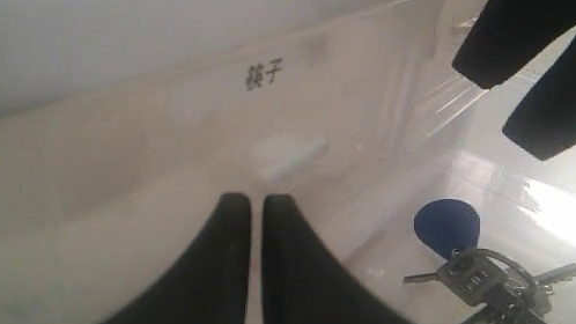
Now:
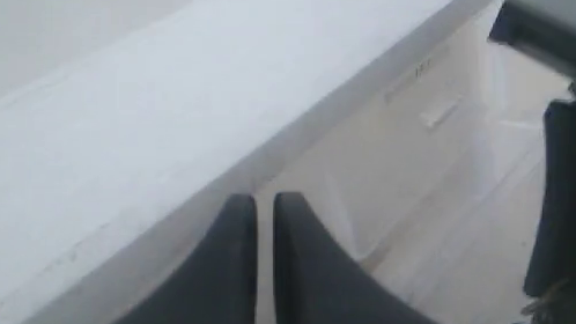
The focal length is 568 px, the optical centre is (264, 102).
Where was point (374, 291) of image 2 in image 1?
on the gripper
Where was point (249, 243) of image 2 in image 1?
on the gripper
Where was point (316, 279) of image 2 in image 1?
on the gripper
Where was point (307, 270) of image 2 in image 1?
on the gripper
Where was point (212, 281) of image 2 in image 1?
on the gripper
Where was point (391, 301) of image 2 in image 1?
on the gripper
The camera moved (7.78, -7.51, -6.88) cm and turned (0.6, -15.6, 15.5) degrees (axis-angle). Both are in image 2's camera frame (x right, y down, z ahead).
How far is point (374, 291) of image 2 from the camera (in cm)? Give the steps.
Match in image 1: it moves with the camera, so can't triangulate
Depth by eye ≈ 7.9 cm
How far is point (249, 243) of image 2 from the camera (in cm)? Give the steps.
Match in image 1: it moves with the camera, so can't triangulate
Depth by eye ≈ 9.3 cm
